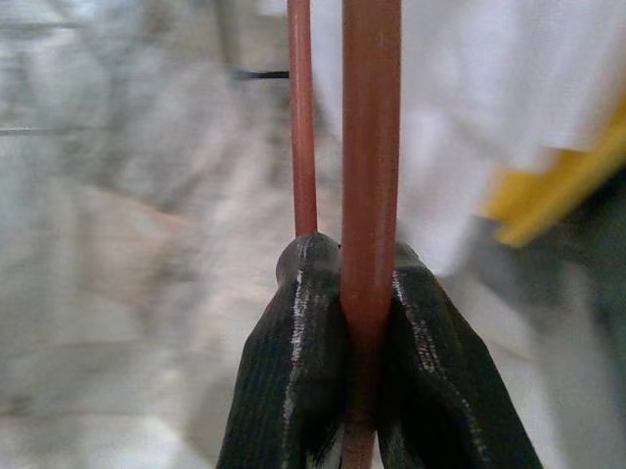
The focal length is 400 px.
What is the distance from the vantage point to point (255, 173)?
0.91 m

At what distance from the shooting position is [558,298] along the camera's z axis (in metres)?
0.81

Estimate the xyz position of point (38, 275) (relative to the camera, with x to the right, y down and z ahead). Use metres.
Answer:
(-0.568, 0.091, 0.819)

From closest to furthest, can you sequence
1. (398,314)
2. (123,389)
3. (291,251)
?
(398,314) → (291,251) → (123,389)

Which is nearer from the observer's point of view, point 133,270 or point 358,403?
point 358,403

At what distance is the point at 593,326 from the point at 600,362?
67 mm

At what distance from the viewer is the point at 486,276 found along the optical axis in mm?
829

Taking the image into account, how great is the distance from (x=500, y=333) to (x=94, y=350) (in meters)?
0.80

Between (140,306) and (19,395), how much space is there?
0.903ft

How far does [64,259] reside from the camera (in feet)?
2.72

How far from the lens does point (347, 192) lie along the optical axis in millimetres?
63

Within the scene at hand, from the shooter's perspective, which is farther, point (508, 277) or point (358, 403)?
point (508, 277)

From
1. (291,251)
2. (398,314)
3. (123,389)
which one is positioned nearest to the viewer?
(398,314)

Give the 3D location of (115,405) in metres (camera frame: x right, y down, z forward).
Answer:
(-0.373, 0.330, 0.750)

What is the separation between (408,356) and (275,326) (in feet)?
0.07

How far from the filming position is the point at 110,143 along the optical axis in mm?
953

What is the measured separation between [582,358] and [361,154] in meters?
0.92

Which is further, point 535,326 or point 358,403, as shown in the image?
point 535,326

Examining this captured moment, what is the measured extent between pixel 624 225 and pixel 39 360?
1.13 m

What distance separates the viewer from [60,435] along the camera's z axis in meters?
0.74

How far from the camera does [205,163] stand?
0.92 m

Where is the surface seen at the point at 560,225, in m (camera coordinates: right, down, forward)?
(0.550, -0.013, 0.875)

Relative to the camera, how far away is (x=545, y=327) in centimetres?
79.4
